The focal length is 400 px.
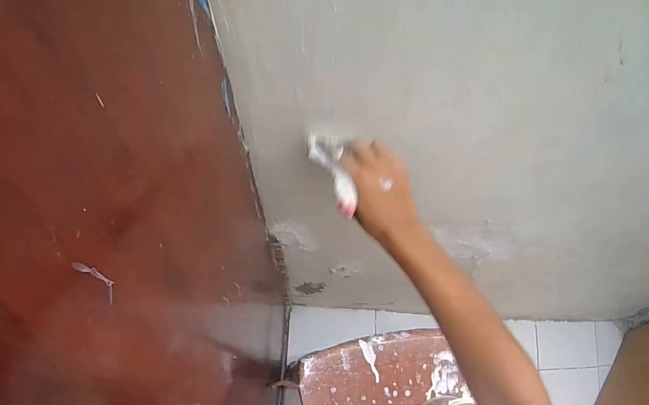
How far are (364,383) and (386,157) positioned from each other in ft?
1.660

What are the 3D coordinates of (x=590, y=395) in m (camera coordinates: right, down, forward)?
(1.029, 0.616, 1.115)

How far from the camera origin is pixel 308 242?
0.855 meters

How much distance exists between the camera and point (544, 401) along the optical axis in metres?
0.298

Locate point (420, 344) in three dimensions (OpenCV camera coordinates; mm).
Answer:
(212, 291, 798)

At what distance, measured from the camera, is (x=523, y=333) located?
123.7 centimetres

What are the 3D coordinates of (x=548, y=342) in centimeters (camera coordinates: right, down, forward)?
(83.9, 44.5, 123.5)

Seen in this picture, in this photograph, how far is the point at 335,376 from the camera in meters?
0.756

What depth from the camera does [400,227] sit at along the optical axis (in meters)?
0.456

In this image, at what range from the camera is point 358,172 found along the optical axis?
47.3 cm

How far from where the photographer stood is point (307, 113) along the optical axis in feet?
1.645

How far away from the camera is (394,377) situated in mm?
774

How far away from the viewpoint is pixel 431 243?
17.45 inches
